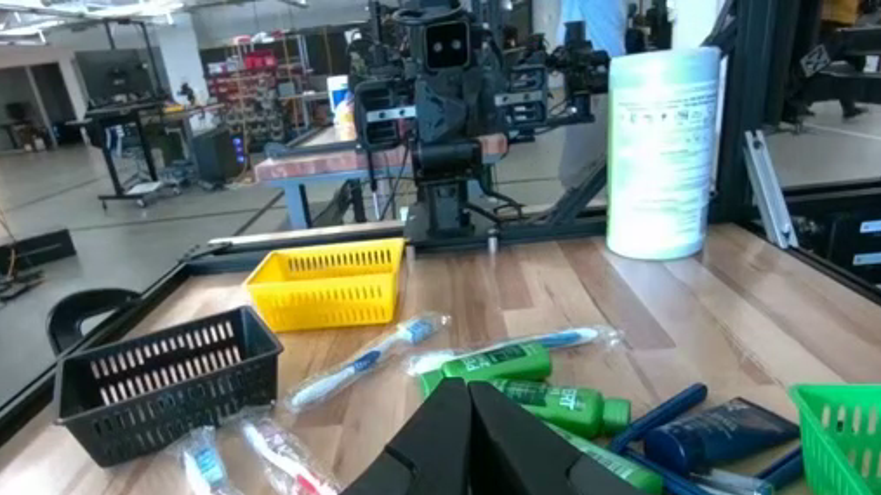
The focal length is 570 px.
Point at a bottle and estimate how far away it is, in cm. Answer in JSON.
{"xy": [586, 414], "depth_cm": 35.4}
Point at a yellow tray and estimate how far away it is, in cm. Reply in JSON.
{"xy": [324, 285], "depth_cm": 56.2}
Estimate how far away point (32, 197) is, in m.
4.64
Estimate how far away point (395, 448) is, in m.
0.08
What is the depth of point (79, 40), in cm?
433.7
